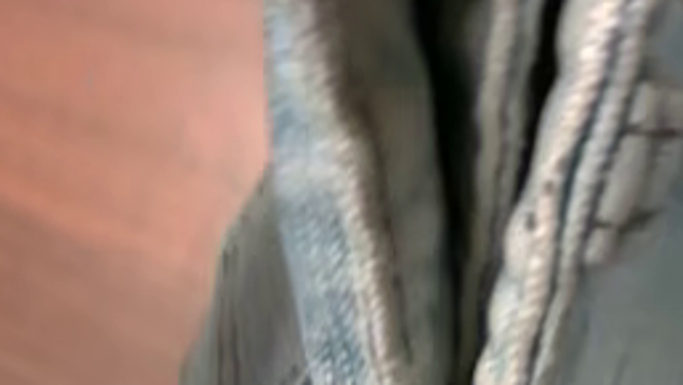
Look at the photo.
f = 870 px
The spot at pixel 227,378 has a depth from the camera of 36.2 cm.
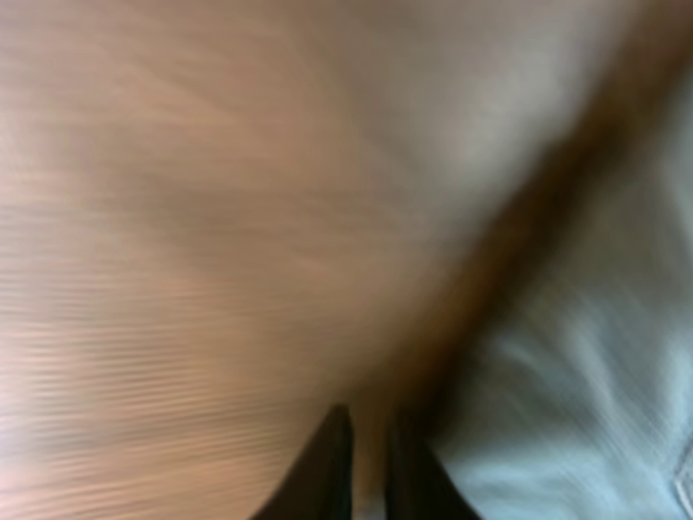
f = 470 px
The spot at pixel 568,497 has a depth from the camera of 19.3 cm.
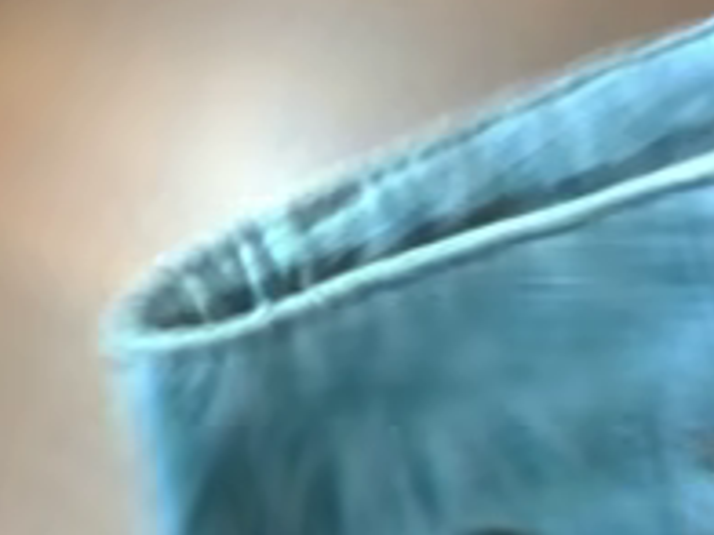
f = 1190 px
The spot at pixel 712,23 has a depth from the camera of 45.4 cm.
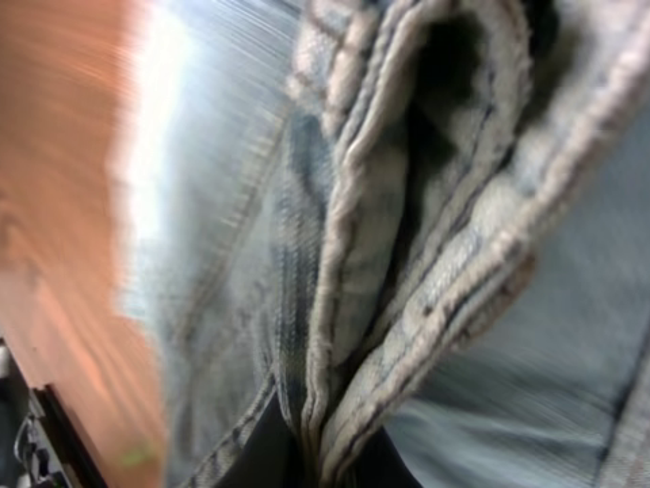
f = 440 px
The spot at pixel 247,166 has a depth from the camera of 24.6 cm.
